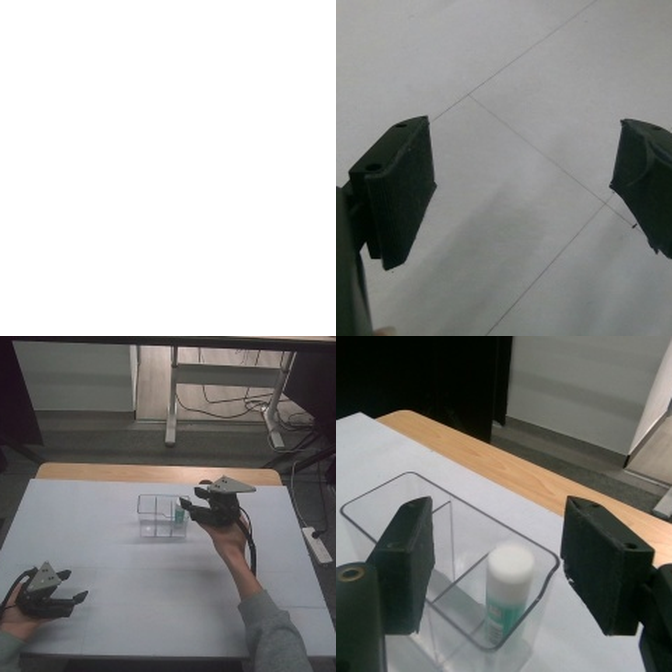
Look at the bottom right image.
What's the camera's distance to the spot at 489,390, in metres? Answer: Somewhere near 1.16 m.
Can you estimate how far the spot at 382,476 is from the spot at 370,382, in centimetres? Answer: About 75 cm apart.
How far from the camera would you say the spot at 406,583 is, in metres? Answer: The depth is 0.07 m.
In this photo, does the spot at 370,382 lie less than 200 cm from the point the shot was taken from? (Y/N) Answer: Y
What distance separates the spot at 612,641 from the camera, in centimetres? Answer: Its depth is about 24 cm.
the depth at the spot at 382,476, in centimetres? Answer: About 38 cm.
